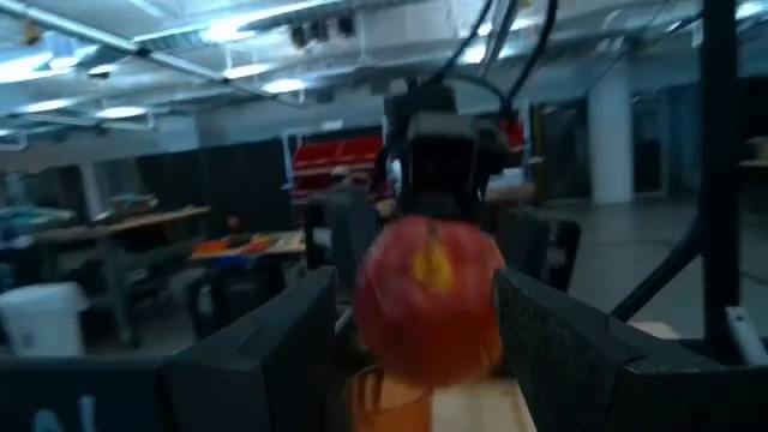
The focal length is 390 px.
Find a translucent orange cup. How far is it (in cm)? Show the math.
Location: (377, 396)
Edge pixels: (348, 399), (431, 399)
Span in pixels = 431 − 348 = 83 px
Physical span ≈ 8.5 cm
Depth = focal length × physical span ÷ span in pixels = 390 × 8.5 ÷ 83 = 39.9 cm
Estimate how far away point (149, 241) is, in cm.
376.9
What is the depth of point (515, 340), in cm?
9.2
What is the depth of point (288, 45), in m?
4.95
